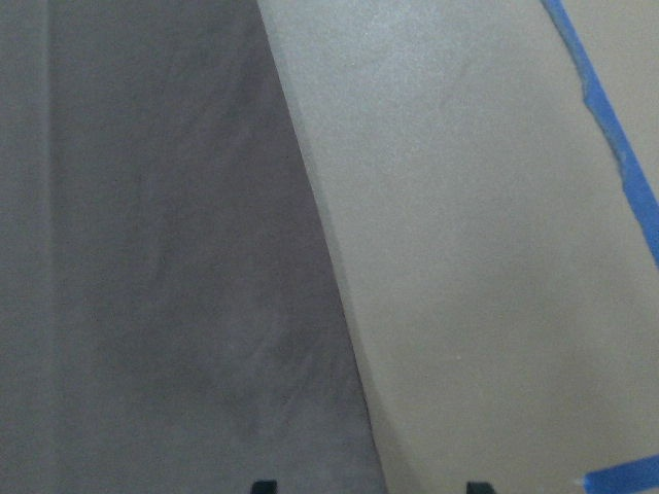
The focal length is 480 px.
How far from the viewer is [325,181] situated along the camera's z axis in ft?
0.689

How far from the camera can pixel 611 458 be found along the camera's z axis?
0.170 metres

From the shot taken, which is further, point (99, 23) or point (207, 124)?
point (99, 23)

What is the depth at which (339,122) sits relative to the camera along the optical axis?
215mm

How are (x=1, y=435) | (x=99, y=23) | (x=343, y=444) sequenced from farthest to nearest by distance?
1. (x=99, y=23)
2. (x=1, y=435)
3. (x=343, y=444)

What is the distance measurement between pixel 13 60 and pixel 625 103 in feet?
0.972

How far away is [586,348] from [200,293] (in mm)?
156

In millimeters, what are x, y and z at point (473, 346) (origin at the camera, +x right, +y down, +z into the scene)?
(55, 39, 186)

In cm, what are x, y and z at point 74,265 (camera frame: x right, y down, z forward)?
(-11.7, 0.9, 21.7)

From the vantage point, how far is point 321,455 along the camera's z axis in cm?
18.5

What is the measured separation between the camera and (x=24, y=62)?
24.8 centimetres

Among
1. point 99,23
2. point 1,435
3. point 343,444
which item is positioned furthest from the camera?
point 99,23

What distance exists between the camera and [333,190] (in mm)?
209

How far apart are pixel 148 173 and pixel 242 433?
12.4 cm

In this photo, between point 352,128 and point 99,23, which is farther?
point 99,23

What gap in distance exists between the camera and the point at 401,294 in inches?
7.65

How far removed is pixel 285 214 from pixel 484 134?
9.2 cm

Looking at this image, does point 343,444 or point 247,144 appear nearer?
point 343,444

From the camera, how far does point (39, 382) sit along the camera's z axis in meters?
0.208

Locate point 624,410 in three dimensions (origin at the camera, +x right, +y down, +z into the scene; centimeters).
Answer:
(10.7, 6.0, 17.3)

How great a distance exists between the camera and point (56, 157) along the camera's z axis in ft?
0.759

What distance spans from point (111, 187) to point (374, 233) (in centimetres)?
12.5

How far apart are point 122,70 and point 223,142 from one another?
0.070 m
